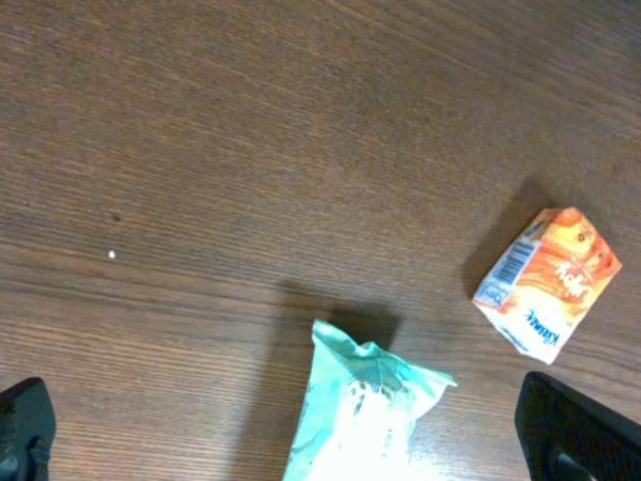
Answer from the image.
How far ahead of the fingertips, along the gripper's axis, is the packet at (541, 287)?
Approximately 0.147 m.
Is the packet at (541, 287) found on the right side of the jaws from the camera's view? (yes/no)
Yes.
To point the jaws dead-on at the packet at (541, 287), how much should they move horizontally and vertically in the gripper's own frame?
0.138 m to the right; 0.066 m down.
